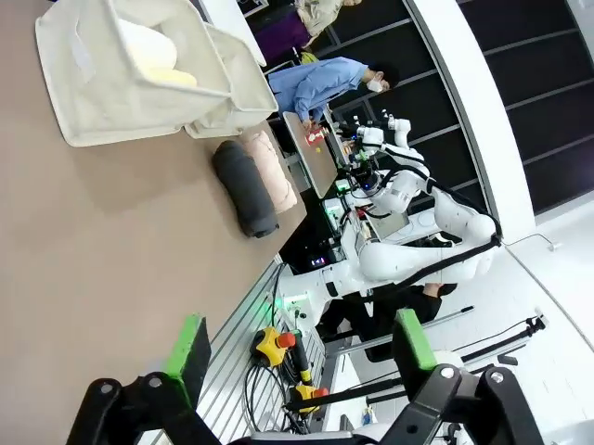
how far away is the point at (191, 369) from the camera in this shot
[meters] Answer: approximately 0.113 m
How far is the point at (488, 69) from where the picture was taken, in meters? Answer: approximately 3.280 m
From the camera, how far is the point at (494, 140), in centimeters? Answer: approximately 349.8 cm
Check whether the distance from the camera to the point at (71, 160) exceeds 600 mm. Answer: no
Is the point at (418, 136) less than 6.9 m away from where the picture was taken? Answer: yes
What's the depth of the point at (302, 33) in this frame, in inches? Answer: approximately 97.6 in
